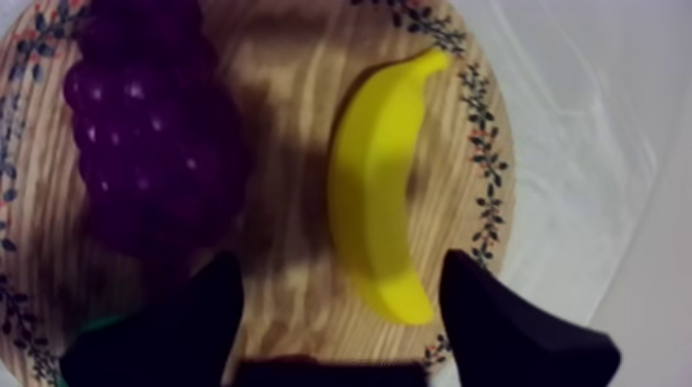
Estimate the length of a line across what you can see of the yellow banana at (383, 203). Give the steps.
Real size ≈ 12.0 cm
Opposite edges: (376, 313), (392, 65)
Size in pixels = √((392 - 376)² + (313 - 65)²) = 249 px
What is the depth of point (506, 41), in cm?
22.4
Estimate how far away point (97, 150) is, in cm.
10.4
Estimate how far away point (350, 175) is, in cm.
16.9
